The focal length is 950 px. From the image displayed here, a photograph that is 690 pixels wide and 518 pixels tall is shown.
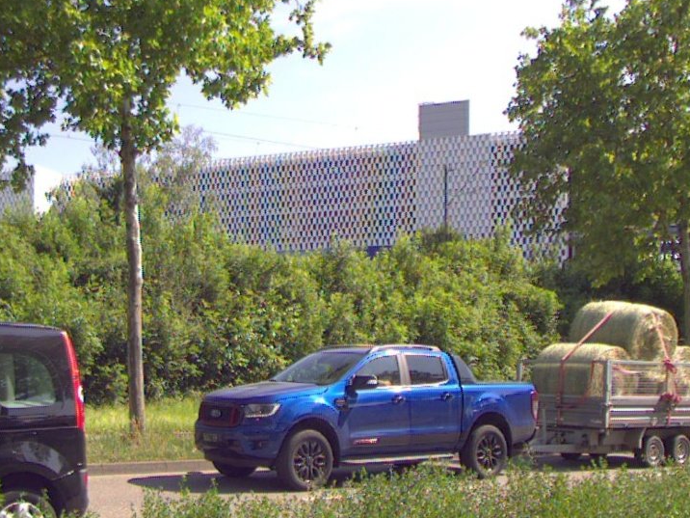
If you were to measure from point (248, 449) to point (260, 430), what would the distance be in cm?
60

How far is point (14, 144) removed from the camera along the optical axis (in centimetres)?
1593

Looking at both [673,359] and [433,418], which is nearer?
[433,418]

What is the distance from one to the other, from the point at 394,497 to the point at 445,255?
36751 millimetres

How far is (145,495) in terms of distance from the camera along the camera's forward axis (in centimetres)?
615

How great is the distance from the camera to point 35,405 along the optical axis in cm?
808

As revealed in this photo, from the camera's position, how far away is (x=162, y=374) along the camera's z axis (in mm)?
27835

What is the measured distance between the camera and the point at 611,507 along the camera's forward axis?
7.18 m

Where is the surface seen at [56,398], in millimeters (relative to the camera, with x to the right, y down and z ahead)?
(-2470, 1135, 7806)

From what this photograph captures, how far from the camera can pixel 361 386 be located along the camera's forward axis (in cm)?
1254

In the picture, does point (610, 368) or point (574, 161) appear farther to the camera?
point (574, 161)

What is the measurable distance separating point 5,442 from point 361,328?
26.3 m

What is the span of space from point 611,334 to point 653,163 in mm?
5445

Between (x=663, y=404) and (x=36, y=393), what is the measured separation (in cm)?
1178

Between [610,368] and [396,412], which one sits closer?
[396,412]

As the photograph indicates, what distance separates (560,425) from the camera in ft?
56.1

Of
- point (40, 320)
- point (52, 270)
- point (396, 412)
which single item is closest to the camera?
point (396, 412)

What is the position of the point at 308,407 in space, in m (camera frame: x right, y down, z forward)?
(-0.48, 1.83, 12.13)

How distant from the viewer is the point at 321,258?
36.6 meters

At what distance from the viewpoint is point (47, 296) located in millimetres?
24940

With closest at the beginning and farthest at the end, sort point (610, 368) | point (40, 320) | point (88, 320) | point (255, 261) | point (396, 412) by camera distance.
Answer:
point (396, 412) < point (610, 368) < point (40, 320) < point (88, 320) < point (255, 261)

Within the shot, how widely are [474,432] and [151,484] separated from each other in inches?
318

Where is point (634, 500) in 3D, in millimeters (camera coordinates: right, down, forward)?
(2306, 1886, 7940)
